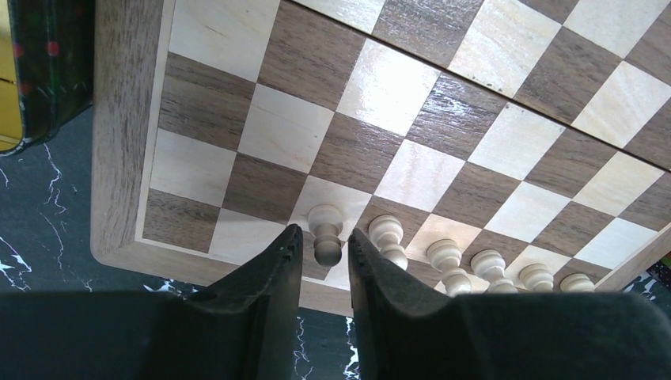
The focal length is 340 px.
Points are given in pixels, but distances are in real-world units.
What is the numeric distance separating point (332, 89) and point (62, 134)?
127 mm

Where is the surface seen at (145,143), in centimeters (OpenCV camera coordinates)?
(-7.2, -1.9, 13.3)

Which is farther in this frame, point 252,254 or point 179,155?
point 252,254

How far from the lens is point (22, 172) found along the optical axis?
164 mm

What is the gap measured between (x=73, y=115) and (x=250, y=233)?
0.269 ft

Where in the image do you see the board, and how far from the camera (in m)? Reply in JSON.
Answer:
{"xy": [119, 159], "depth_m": 0.136}

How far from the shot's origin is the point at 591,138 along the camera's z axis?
143mm

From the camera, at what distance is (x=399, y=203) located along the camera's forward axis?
0.513ft

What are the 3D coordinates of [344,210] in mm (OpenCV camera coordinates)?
(7, 8, 157)

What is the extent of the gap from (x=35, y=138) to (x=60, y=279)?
0.145m

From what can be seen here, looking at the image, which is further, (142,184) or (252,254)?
(252,254)

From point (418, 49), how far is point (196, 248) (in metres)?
0.131

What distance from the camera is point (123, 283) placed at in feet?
0.689

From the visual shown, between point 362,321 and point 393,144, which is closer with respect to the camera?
point 362,321

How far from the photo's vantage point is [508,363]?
0.096ft

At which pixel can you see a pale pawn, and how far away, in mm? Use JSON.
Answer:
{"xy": [327, 232], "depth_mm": 147}

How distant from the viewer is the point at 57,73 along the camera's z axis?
0.332 feet

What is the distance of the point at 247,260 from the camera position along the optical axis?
0.171 meters

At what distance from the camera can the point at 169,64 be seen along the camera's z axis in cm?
11.7
